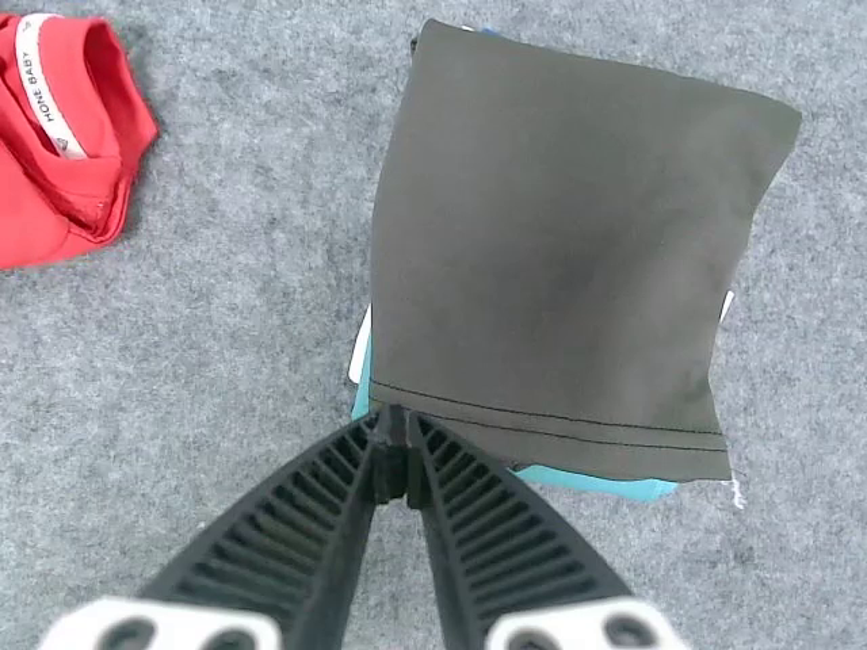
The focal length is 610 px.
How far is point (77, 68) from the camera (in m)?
0.237
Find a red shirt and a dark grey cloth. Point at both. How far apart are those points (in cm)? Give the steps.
Red shirt: at (76, 122), depth ≈ 24.3 cm
Dark grey cloth: at (566, 199), depth ≈ 24.2 cm
Difference in the image plane ≈ 19.7 cm
Depth difference = 24.3 - 24.2 = 0.1 cm
Total distance = √(difference in the image plane² + depth difference²) = √(19.7² + 0.1²) = 19.7 cm
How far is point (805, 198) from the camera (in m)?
0.352
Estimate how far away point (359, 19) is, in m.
0.297
